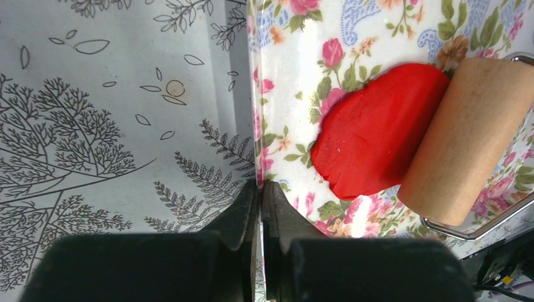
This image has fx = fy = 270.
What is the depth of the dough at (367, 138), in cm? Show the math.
Physical size ≈ 9.0 cm
Edge pixels: (338, 198), (404, 63)
Size in pixels = sqrt((404 - 338)^2 + (198 - 63)^2) = 150 px
Depth = focal length * physical size / size in pixels = 270 * 9.0 / 150 = 16.2 cm
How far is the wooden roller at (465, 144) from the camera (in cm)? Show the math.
Physical size ≈ 9.6 cm
Edge pixels: (430, 218), (506, 60)
Size in pixels = sqrt((506 - 430)^2 + (218 - 60)^2) = 175 px
Depth = focal length * physical size / size in pixels = 270 * 9.6 / 175 = 14.8 cm
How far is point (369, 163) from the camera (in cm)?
17.5
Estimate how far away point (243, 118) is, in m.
0.133
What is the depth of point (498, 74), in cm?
14.0
